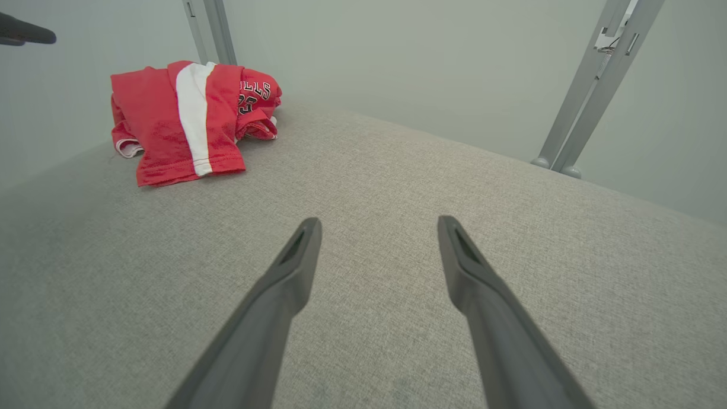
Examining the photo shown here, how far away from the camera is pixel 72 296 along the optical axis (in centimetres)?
23.6

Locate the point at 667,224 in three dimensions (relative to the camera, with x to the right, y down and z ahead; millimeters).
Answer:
(336, 22, 304)

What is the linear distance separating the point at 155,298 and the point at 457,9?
2.247 feet

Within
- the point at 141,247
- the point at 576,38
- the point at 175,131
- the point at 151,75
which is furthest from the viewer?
the point at 576,38

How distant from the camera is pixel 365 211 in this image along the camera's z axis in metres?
0.29

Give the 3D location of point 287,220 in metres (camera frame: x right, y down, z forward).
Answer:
(-0.073, 0.015, 0.283)

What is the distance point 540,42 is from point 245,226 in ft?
2.01

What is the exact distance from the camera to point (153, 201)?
0.31 m

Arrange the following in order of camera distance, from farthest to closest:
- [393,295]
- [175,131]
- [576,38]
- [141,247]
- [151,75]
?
[576,38] → [151,75] → [175,131] → [141,247] → [393,295]

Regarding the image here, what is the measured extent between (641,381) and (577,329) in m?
0.04

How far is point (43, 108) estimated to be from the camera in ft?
1.88

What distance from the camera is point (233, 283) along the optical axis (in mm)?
236

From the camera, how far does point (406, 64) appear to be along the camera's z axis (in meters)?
0.69

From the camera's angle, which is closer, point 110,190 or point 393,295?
point 393,295

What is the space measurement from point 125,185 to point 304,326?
0.28 meters

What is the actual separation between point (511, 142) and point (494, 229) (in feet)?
1.56

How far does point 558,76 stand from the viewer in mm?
549

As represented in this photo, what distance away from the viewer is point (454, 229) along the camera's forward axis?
9.8 cm

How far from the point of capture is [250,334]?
0.209 ft

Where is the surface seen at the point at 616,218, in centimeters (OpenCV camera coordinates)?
(27.5, 1.5, 30.5)

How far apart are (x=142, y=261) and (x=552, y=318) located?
340 mm
